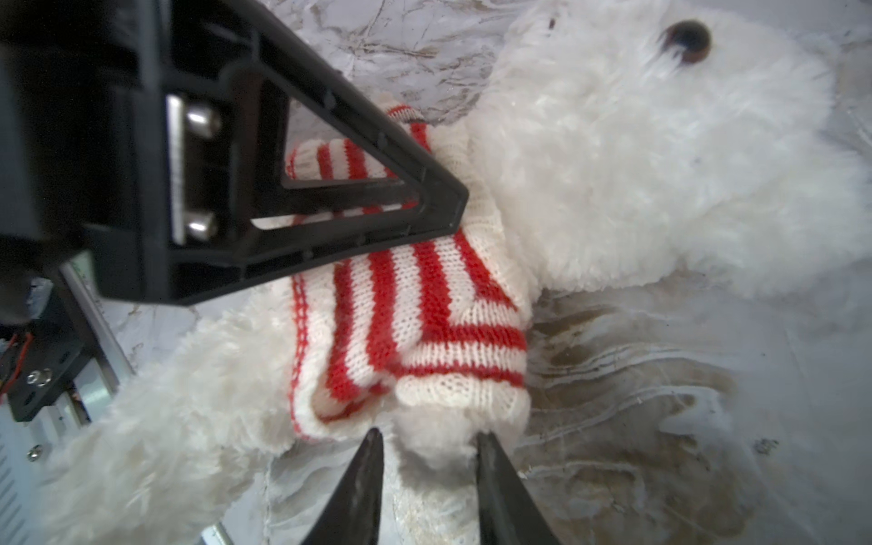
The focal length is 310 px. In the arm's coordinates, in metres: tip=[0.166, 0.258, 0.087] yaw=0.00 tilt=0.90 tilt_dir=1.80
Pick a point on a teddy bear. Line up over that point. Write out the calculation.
Teddy bear: at (640, 154)
Going straight down, the gripper lands at: (425, 444)
Offset right in the image ≈ 0.080 m
Offset up in the image ≈ 0.086 m
Image right, in the arm's axes = (cos(yaw), sin(yaw)) = (cos(0.00), sin(0.00)) = (1.000, 0.000)
Image up, in the arm's axes = (-sin(yaw), cos(yaw)) = (0.000, 1.000)
Move = offset right × image right + offset up × image up = 0.080 × (1.000, 0.000) + 0.086 × (0.000, 1.000) = (0.080, 0.086) m
Target = tip + move = (0.166, 0.258) + (0.080, 0.086) = (0.246, 0.344) m
Distance to move = √(0.080² + 0.086²) = 0.117 m
Lined up before moving (within 0.02 m)? 0.117 ≥ 0.02, so no
